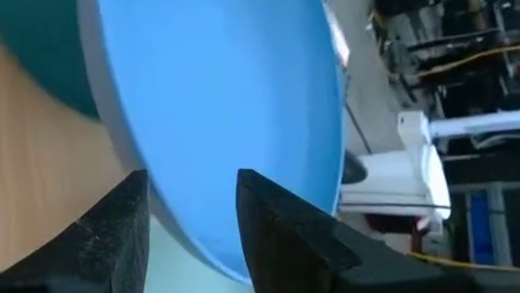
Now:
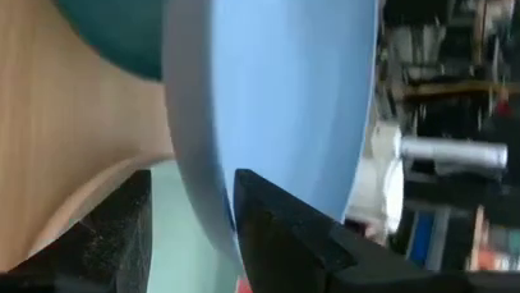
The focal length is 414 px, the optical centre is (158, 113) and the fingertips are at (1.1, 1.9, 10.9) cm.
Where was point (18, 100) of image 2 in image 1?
[20, 175]
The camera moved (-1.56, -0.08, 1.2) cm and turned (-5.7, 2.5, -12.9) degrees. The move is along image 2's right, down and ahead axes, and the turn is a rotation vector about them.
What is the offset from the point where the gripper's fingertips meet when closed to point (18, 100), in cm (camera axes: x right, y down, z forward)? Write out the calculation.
Match in image 1: (20, 175)
Lens distortion: small
With the camera's turn undone = (20, 175) rotated by (5.7, -2.5, 12.9) degrees = (-5, 100)
Shift in x = -5 − 18 = -23 px
Pixels from centre = -5 − 158 = -163 px
Depth = (focal length × move right − pixels from centre × move ahead) ÷ shift = (414 × (-1.56) − (-163) × 1.2) ÷ (-23) = (-645.84 − (-195.6)) ÷ (-23) = -450.24 ÷ (-23) = 19.6 cm
Right of the camera = (x − centre x) × depth ÷ focal length = (18 − 158) × 19.6 ÷ 414 = -6.6 cm
Down from the camera = (y − centre y) × depth ÷ focal length = (100 − 113) × 19.6 ÷ 414 = -0.6 cm
From the fingertips = (right, down, depth) − fingertips = (-6.6, -0.6, 19.6) − (1.1, 1.9, 10.9) = (-7.7, -2.5, 8.7) cm
Would the fingertips close on that exact spot? no
